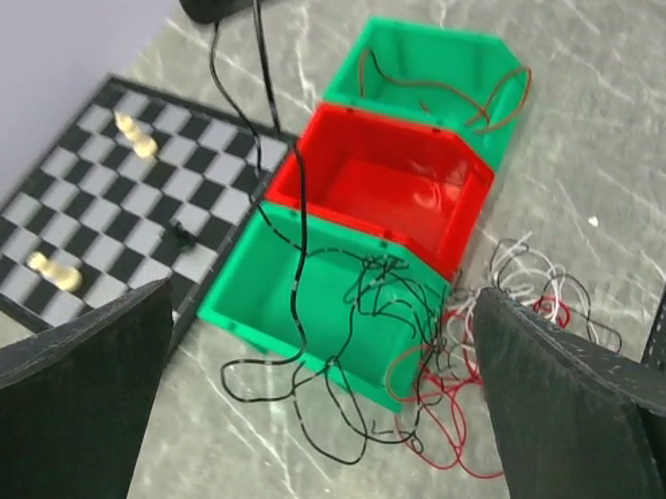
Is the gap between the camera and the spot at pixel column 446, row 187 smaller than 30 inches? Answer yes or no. yes
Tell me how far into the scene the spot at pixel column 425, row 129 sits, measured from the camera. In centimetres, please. Its depth is about 47.7 centimetres.
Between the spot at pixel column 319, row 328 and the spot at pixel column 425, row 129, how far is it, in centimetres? Best guess: 21.0 centimetres.
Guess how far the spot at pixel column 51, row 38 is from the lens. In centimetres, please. Somewhere near 62.6 centimetres.
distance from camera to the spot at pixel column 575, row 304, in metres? 0.460 metres, roughly.
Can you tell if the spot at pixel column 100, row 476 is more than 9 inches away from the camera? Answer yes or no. no
